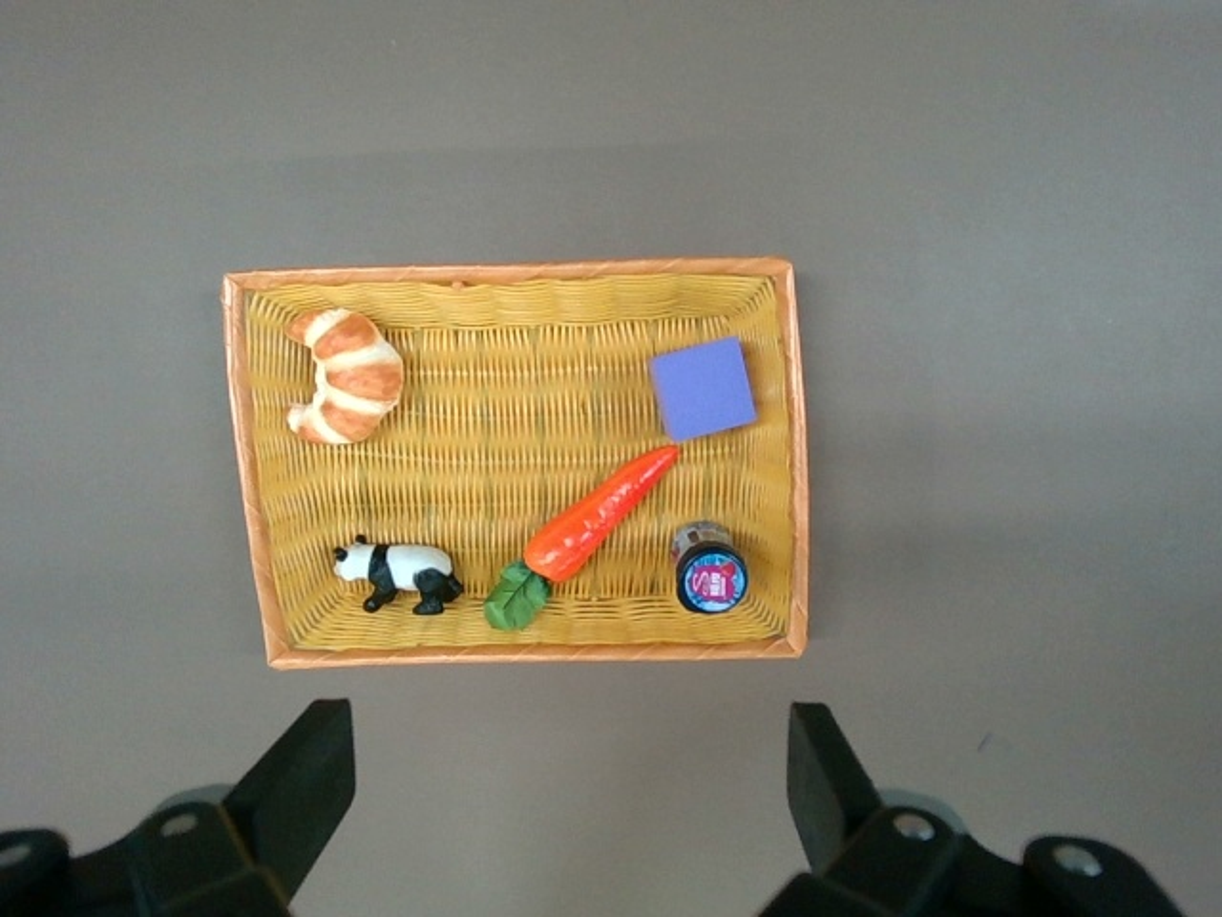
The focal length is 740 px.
estimated width of the basket - 0.277 meters.
the basket major axis length - 0.395 meters.
the basket depth from viewpoint - 0.573 meters.
